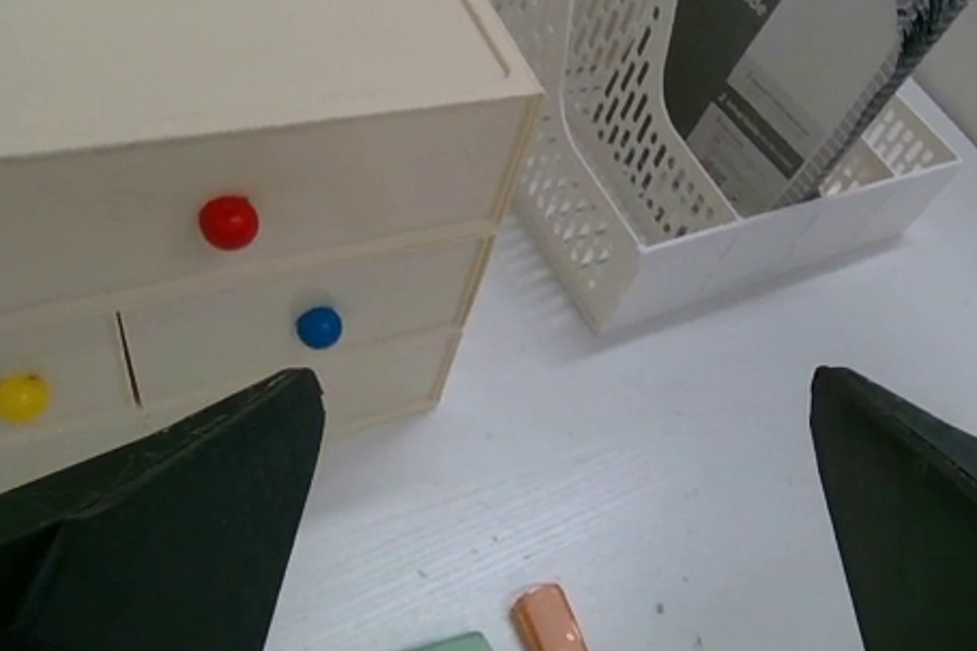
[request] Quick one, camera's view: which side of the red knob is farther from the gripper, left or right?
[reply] Left.
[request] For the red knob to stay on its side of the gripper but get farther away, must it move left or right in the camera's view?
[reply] Left.
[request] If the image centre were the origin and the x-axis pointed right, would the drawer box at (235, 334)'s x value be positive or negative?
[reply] Negative.
